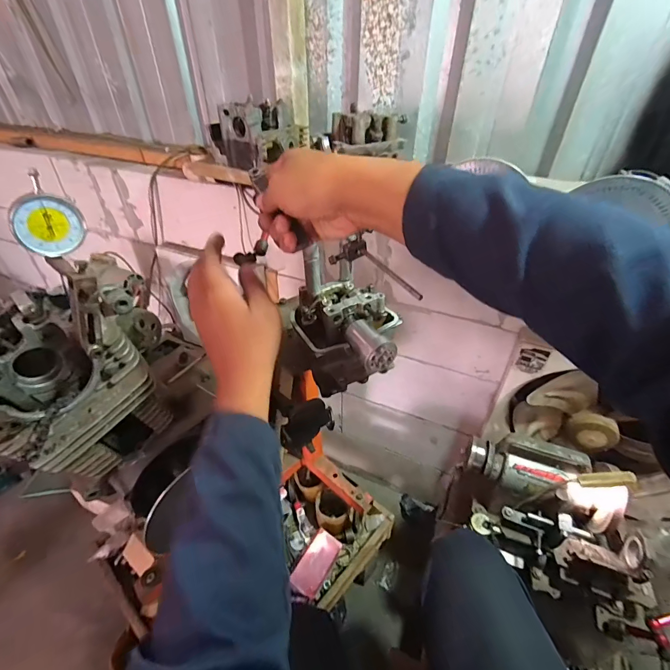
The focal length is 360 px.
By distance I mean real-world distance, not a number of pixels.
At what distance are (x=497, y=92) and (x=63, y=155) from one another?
1141mm

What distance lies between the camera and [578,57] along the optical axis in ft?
1.830

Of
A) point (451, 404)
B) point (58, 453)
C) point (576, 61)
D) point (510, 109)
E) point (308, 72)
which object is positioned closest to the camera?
point (58, 453)

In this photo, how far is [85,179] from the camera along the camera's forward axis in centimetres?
105.7

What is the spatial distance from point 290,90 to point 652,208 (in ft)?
2.112

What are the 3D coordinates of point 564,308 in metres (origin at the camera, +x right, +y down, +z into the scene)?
(0.149, -0.018, 0.233)

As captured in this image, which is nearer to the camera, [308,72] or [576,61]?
[576,61]

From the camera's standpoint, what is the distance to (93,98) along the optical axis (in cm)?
104.5

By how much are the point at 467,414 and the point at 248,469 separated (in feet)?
2.408

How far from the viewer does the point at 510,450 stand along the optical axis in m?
0.668

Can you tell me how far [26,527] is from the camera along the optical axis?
1.182 metres

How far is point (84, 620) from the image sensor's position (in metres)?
1.154

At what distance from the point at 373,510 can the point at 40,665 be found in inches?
42.65

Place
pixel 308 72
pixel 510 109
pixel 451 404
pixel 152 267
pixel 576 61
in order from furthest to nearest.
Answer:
1. pixel 152 267
2. pixel 451 404
3. pixel 308 72
4. pixel 510 109
5. pixel 576 61

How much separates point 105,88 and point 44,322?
1.011m

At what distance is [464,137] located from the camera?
67.4 centimetres

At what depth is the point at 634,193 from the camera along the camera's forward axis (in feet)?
1.499

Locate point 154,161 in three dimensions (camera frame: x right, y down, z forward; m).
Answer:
(-0.504, -0.486, 1.004)

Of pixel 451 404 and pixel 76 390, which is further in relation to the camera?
pixel 451 404

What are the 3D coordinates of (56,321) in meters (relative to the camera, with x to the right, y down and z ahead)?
(-0.276, -0.013, 0.355)

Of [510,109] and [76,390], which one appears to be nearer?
[76,390]

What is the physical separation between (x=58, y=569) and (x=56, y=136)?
142.1 centimetres

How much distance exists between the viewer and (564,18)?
1.772ft
